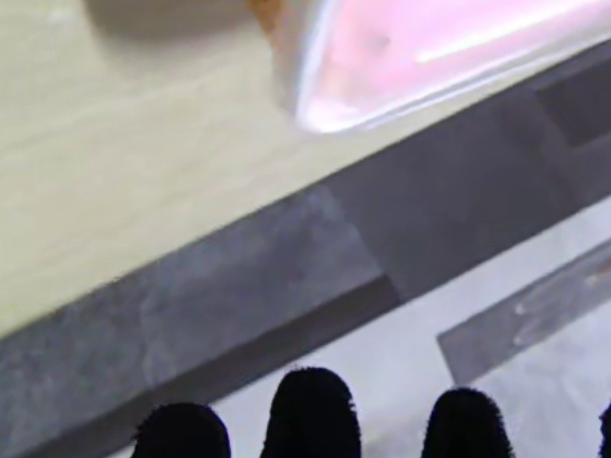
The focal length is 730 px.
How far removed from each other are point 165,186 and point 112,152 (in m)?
0.055

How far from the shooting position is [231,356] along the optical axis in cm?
42.7

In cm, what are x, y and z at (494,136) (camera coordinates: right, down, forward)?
(13.0, -6.5, 49.1)

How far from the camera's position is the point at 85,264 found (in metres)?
0.398

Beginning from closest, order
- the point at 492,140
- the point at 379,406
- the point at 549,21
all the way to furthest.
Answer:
the point at 549,21 → the point at 379,406 → the point at 492,140

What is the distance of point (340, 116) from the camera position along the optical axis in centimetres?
22.0

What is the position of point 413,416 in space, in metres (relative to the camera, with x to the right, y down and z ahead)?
(0.063, 0.109, 0.415)

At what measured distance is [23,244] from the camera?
0.340 meters

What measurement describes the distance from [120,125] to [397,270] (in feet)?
0.690

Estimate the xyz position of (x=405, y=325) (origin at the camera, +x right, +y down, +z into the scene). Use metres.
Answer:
(0.061, 0.059, 0.437)

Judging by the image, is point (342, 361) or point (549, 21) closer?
point (549, 21)

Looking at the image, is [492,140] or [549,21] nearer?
[549,21]

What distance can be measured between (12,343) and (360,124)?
0.276 meters

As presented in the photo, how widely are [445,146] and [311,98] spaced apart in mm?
302

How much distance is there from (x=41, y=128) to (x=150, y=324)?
19.0 centimetres

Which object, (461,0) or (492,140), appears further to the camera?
(492,140)

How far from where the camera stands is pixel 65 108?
0.861 feet

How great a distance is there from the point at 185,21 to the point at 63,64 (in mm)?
38

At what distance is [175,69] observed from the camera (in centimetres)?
27.1

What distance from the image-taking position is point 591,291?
44.6 cm

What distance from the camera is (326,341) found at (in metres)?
0.431

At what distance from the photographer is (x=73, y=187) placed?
0.316 metres

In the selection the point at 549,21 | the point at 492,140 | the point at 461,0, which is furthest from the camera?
the point at 492,140
